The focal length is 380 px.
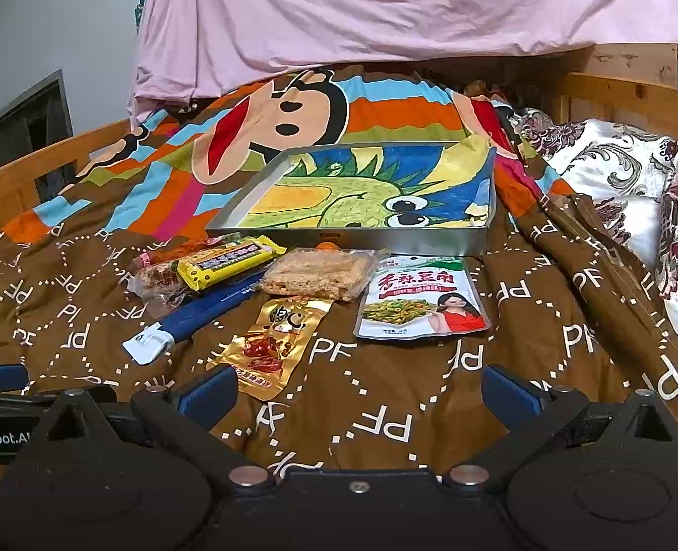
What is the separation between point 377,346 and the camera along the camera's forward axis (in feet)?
0.859

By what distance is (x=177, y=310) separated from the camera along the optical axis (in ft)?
1.100

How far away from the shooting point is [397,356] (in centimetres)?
25.2

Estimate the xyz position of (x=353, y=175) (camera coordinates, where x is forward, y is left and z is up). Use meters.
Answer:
(0.581, -0.022, 0.158)

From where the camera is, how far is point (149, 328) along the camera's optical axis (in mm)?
315

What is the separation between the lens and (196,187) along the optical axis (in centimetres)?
60.8

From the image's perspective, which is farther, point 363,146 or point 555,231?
point 363,146

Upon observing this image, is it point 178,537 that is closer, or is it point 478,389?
point 178,537

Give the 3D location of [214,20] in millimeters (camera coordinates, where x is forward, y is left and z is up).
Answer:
(870, 374, 738)

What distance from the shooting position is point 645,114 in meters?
0.373

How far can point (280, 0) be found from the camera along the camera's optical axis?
0.789 metres

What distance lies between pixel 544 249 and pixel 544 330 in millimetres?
124

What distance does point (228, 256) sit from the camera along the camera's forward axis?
1.241ft

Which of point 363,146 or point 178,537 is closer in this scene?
point 178,537

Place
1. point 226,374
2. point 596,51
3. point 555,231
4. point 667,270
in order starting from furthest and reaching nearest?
point 596,51, point 555,231, point 667,270, point 226,374

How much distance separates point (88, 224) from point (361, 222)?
1.339ft

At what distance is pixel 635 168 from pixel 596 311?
0.910ft

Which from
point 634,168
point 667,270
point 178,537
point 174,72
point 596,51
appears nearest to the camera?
point 178,537

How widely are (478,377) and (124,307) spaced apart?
1.107ft

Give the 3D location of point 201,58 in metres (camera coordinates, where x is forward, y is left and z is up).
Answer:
(0.904, 0.402, 0.619)

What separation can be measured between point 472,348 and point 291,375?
0.130m

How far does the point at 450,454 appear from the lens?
0.179 meters

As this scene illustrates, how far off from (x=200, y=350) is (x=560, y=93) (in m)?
0.857
